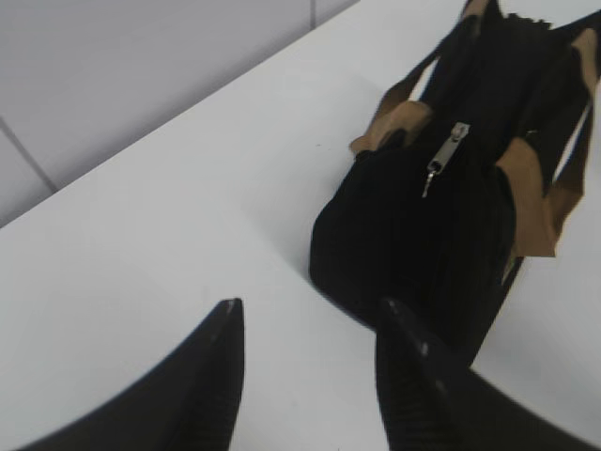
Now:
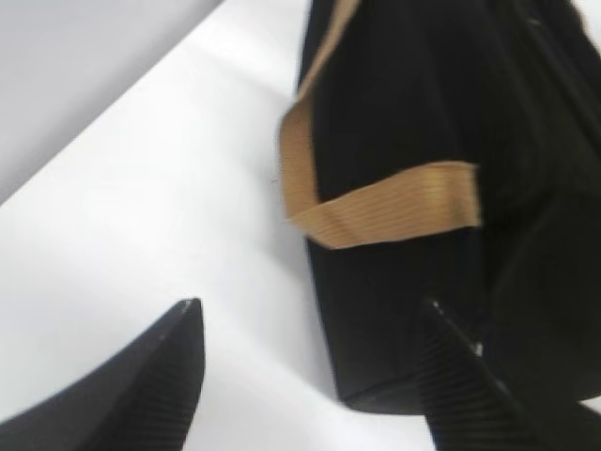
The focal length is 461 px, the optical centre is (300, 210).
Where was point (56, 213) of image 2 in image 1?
[188, 140]
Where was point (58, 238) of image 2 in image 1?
[186, 154]
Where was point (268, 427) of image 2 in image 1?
[291, 285]
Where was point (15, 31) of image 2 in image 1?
[188, 20]
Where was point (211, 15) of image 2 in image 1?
[317, 30]
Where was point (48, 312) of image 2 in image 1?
[171, 195]
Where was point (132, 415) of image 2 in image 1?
on the gripper
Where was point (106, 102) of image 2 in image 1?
[234, 80]
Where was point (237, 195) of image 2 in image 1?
[306, 146]
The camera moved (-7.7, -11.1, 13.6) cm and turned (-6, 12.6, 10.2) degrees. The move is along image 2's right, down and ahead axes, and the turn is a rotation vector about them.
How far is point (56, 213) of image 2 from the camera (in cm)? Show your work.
Match in image 1: (188, 140)
Lens distortion: small
Corrected for the turn = (188, 140) rotated by (6, -12.6, -10.2) degrees = (53, 114)
Disparity in y = 114 − 213 = -99 px
Pixels from centre = 114 − 210 = -96 px
Depth = (focal length × move down − pixels from centre × move ahead) / disparity = (461 × (-11.1) − (-96) × 13.6) / (-99) = (-5117.1 − (-1305.6)) / (-99) = -3811.5 / (-99) = 38.5 cm
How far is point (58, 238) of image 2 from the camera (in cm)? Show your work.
Match in image 1: (186, 154)
Lens distortion: small
Corrected for the turn = (186, 154) rotated by (6, -12.6, -10.2) degrees = (54, 130)
Disparity in y = 130 − 238 = -108 px
Pixels from centre = 130 − 210 = -80 px
Depth = (focal length × move down − pixels from centre × move ahead) / disparity = (461 × (-11.1) − (-80) × 13.6) / (-108) = (-5117.1 − (-1088)) / (-108) = -4029.1 / (-108) = 37.3 cm
